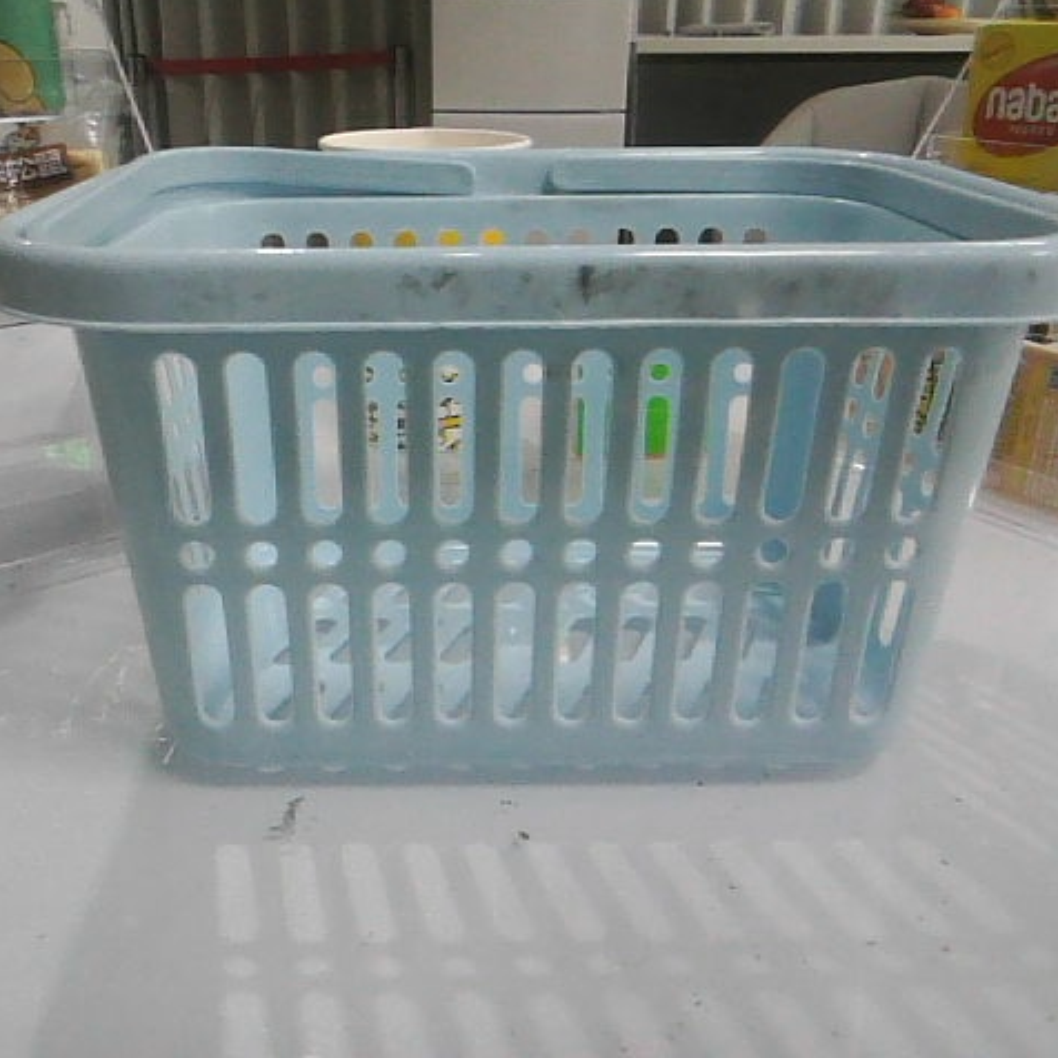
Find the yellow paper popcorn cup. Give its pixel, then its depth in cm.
(403, 136), 68.0 cm
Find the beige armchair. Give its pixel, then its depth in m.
(912, 114), 1.629 m
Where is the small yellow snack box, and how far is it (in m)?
(1039, 452), 0.543 m
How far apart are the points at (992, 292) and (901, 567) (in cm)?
9.3
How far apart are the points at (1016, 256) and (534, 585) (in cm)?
15.5
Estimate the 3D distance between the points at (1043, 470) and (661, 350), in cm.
34.3
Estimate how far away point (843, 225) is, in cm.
45.2
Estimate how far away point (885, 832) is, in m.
0.347
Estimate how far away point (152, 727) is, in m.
0.399
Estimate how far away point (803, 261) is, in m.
0.269
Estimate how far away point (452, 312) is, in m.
0.272
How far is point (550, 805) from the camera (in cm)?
36.1
